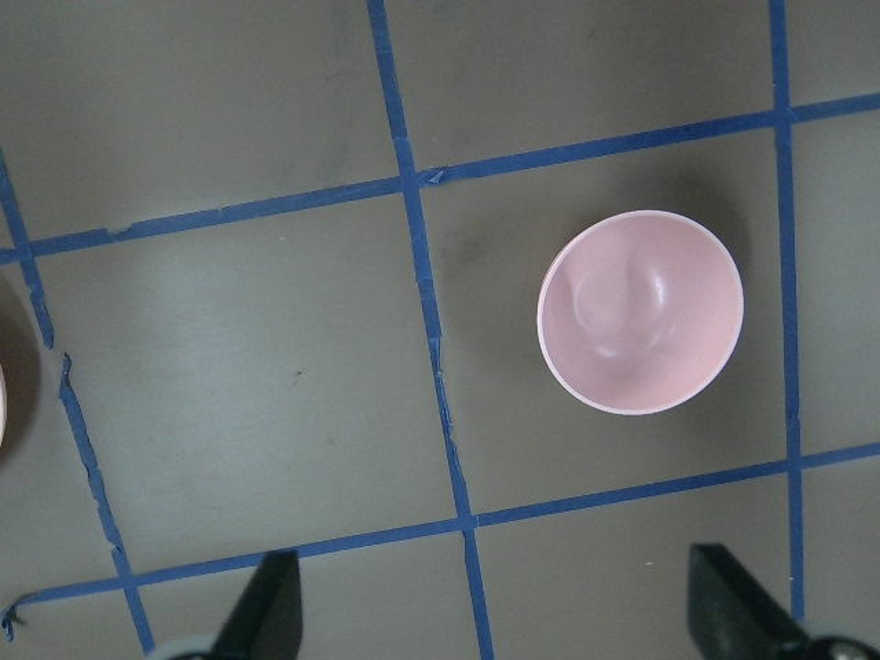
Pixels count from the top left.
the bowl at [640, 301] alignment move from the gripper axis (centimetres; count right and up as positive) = [11.3, 5.1]
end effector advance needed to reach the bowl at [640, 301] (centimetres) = 26.0
